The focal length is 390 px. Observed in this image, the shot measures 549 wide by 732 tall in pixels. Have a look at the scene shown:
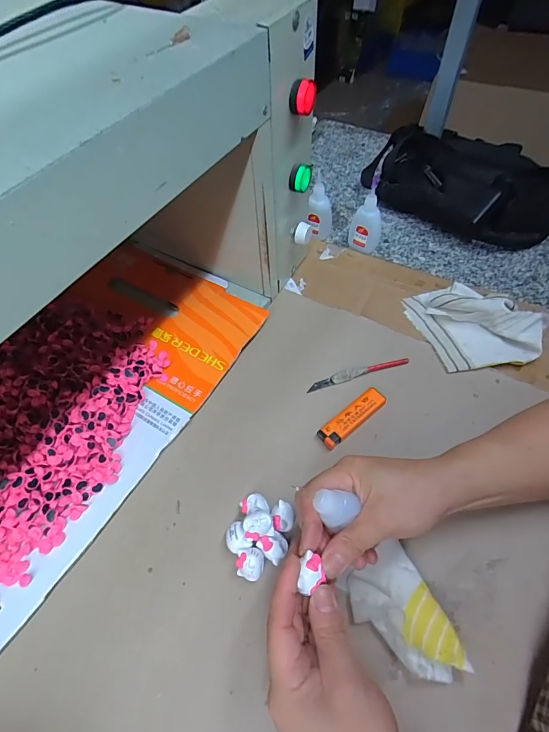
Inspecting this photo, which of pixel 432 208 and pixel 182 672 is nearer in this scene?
pixel 182 672

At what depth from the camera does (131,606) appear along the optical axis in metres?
0.32

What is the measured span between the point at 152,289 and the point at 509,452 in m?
0.45

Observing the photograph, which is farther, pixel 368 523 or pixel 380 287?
pixel 380 287

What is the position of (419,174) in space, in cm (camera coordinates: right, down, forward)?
(22.6, -29.8, 60.4)

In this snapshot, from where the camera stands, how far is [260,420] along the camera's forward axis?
41.6cm

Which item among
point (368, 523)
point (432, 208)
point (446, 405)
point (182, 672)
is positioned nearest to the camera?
point (368, 523)

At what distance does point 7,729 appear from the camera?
27.9 cm

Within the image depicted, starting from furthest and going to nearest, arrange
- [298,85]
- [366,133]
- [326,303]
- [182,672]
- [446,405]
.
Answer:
[366,133]
[326,303]
[446,405]
[298,85]
[182,672]

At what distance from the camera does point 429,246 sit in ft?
1.91

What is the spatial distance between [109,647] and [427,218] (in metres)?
0.65

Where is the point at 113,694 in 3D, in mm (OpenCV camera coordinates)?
(-121, 247, 292)

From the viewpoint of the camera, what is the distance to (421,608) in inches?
11.74

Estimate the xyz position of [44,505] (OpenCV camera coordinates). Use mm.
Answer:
(-208, 126, 350)

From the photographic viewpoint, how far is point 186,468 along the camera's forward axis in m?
0.39

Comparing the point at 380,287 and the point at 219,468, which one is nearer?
the point at 219,468

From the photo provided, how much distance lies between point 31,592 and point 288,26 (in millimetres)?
501

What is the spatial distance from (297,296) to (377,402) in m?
0.19

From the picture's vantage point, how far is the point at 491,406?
41.5cm

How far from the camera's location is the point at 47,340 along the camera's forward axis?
1.466ft

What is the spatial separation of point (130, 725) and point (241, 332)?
0.36 metres

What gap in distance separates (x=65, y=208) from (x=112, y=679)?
0.34 meters

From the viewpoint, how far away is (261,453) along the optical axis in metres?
0.40
